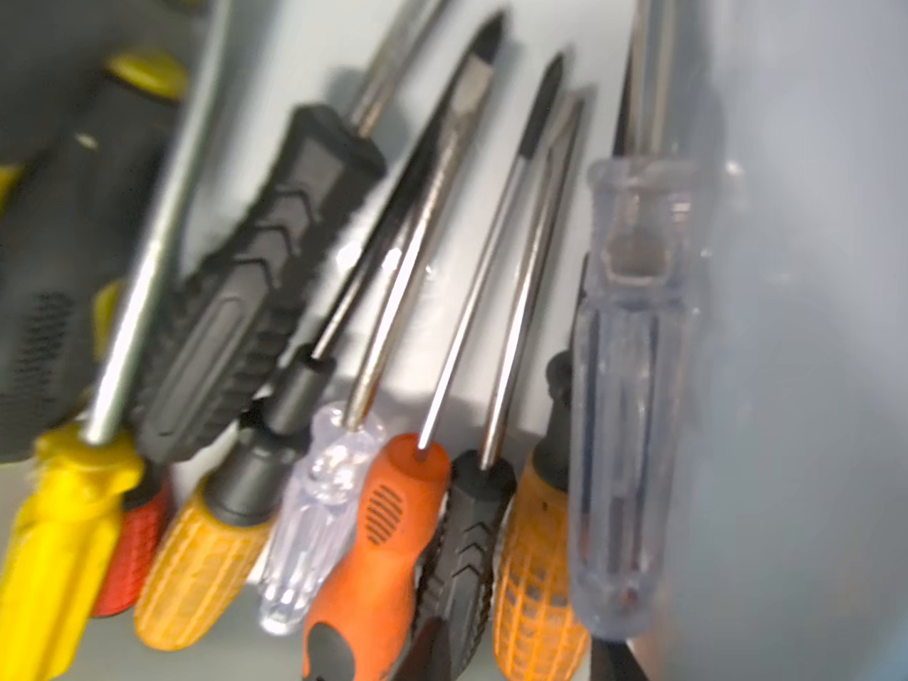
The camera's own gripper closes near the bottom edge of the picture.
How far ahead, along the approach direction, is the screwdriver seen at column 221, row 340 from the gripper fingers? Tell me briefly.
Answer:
2.8 centimetres from the fingertips.
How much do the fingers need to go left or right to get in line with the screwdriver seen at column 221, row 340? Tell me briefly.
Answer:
6.2 centimetres to the left.
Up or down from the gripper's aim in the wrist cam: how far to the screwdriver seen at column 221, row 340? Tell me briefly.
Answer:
Nudge it 5.4 centimetres up.
